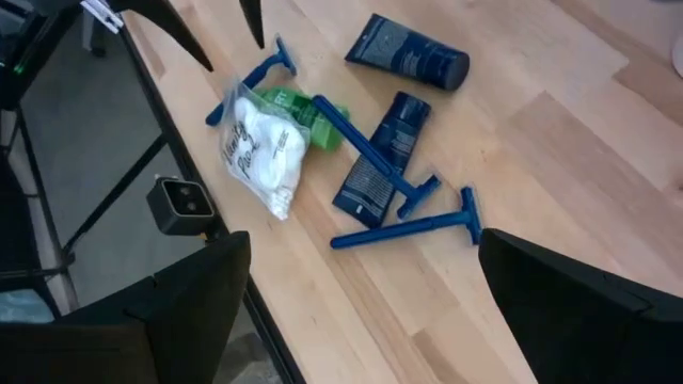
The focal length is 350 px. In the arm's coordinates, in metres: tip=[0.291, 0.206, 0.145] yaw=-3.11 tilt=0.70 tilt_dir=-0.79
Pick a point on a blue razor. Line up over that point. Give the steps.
Blue razor: at (418, 193)
Where the gripper would land: (465, 242)
Error right in the image: about -0.028 m
Error up in the image: about 0.034 m
Image right, in the arm's axes = (cos(yaw), sin(yaw)) = (cos(-3.11), sin(-3.11)) = (-1.000, -0.032)
Image up, in the arm's axes = (-sin(yaw), cos(yaw)) = (0.032, -1.000)
Move = error right * image right + error up * image up = -0.028 * (-1.000, -0.032) + 0.034 * (0.032, -1.000) = (0.029, -0.033) m
New position = tip + move = (0.291, 0.206) + (0.029, -0.033) = (0.320, 0.173) m
Length of the move = sqrt(0.029^2 + (-0.033)^2) = 0.044 m
Lined up to begin with (within 0.02 m)? 0.044 >= 0.02, so no
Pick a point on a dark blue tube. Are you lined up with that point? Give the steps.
Dark blue tube: at (392, 48)
Where the gripper would land: (465, 242)
Error right in the image: about -0.044 m
Error up in the image: about 0.146 m
Image right, in the arm's axes = (cos(yaw), sin(yaw)) = (cos(-3.11), sin(-3.11)) = (-1.000, -0.032)
Image up, in the arm's axes = (-sin(yaw), cos(yaw)) = (0.032, -1.000)
Move = error right * image right + error up * image up = -0.044 * (-1.000, -0.032) + 0.146 * (0.032, -1.000) = (0.049, -0.145) m
New position = tip + move = (0.291, 0.206) + (0.049, -0.145) = (0.340, 0.061) m
Length of the move = sqrt(0.049^2 + (-0.145)^2) = 0.153 m
Lined up (within 0.02 m)? 0.153 >= 0.02, so no
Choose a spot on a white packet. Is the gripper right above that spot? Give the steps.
White packet: at (264, 138)
Where the gripper would land: (465, 242)
Error right in the image: about -0.141 m
Error up in the image: about 0.082 m
Image right, in the arm's axes = (cos(yaw), sin(yaw)) = (cos(-3.11), sin(-3.11)) = (-1.000, -0.032)
Image up, in the arm's axes = (-sin(yaw), cos(yaw)) = (0.032, -1.000)
Move = error right * image right + error up * image up = -0.141 * (-1.000, -0.032) + 0.082 * (0.032, -1.000) = (0.144, -0.077) m
New position = tip + move = (0.291, 0.206) + (0.144, -0.077) = (0.435, 0.129) m
Length of the move = sqrt(0.144^2 + (-0.077)^2) = 0.163 m
Lined up (within 0.02 m)? 0.163 >= 0.02, so no
